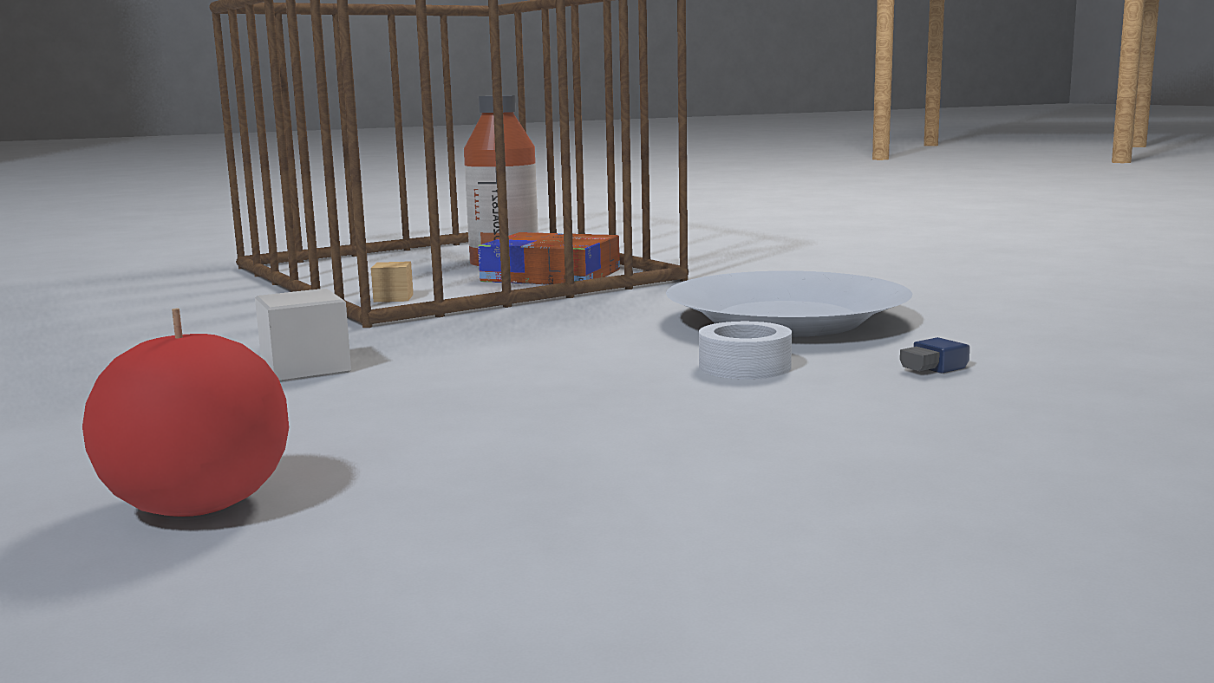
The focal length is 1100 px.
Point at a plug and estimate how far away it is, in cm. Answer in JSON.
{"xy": [936, 355], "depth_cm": 54.4}
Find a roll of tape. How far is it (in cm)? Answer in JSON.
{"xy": [745, 351], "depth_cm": 54.3}
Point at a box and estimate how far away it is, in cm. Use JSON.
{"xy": [548, 257], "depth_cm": 80.7}
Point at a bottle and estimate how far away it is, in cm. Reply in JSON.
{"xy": [486, 177], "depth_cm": 88.0}
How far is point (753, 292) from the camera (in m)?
0.719
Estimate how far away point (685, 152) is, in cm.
79.1
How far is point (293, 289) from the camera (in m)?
0.791
